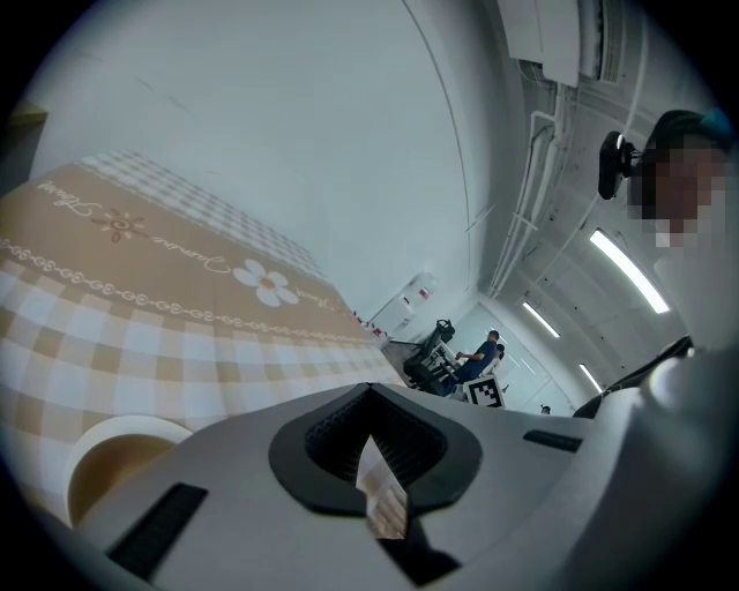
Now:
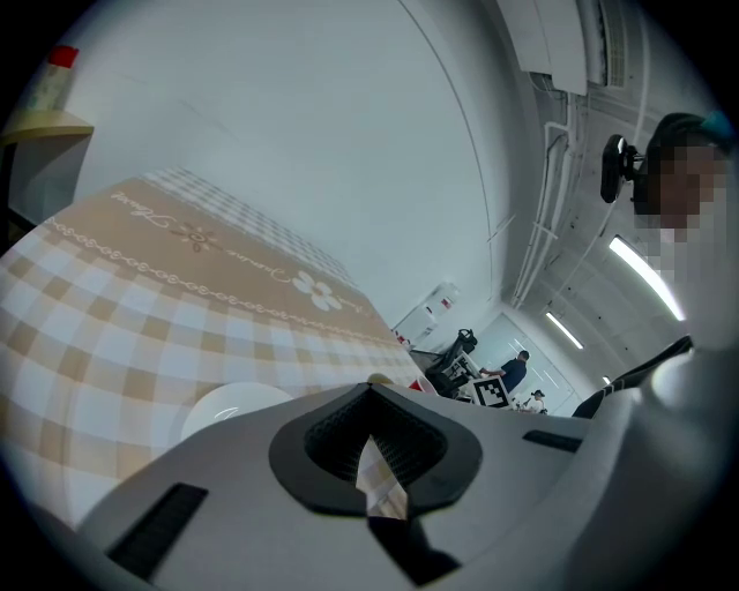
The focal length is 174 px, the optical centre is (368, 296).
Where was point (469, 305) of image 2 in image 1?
[446, 295]
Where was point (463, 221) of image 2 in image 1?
[442, 208]
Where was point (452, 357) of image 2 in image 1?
[430, 346]
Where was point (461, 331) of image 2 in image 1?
[439, 322]
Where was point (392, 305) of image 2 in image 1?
[365, 296]
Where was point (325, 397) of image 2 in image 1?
on the gripper
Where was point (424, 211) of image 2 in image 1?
[400, 196]
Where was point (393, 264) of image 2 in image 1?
[367, 253]
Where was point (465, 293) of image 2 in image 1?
[443, 283]
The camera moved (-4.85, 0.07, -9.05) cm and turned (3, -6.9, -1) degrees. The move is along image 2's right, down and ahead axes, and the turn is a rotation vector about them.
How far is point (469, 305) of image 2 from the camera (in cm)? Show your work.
Match in image 1: (446, 295)
Lens distortion: too large to triangulate
Depth ≈ 306.0 cm
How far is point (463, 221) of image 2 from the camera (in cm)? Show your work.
Match in image 1: (442, 208)
Lens distortion: too large to triangulate
Depth ≈ 152.4 cm
